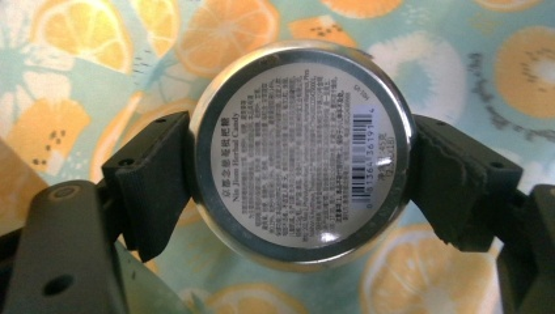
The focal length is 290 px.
<question>In this image, is the printed label at column 301, row 156 over 40 mm away from the camera?</question>
<answer>yep</answer>
<question>In this image, is the point at column 403, row 85 over 200 mm away from the camera?</question>
<answer>nope</answer>
<question>In this image, is the point at column 221, row 211 over 30 mm away from the camera?</question>
<answer>yep</answer>
<question>In this image, is the point at column 104, row 35 over 190 mm away from the camera?</question>
<answer>nope</answer>
<question>In this image, is the point at column 190, row 73 over 70 mm away from the camera?</question>
<answer>yep</answer>
